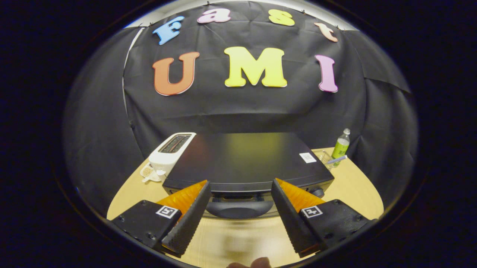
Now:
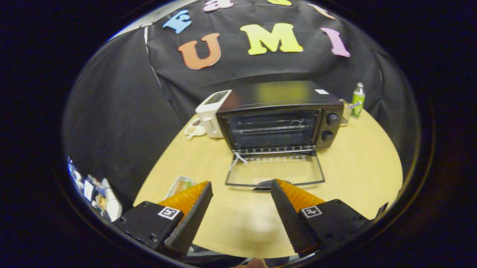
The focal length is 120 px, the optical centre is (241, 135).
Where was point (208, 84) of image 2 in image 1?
[172, 116]
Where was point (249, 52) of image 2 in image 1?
[226, 83]
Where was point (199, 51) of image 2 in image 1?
[171, 73]
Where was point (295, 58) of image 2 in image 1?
[276, 95]
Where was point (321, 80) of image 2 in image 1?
[299, 122]
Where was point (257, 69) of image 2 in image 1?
[229, 106]
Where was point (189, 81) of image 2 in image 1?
[154, 108]
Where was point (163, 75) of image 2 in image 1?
[130, 93]
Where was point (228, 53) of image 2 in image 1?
[202, 80]
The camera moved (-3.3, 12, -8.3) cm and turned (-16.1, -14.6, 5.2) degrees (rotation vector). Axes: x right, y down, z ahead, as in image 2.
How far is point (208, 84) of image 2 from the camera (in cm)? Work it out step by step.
Match in image 1: (172, 116)
Lens distortion: too large to triangulate
Depth by eye: about 70.2 cm
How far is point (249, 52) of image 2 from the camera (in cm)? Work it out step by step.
Match in image 1: (226, 83)
Lens distortion: too large to triangulate
Depth by eye: about 55.3 cm
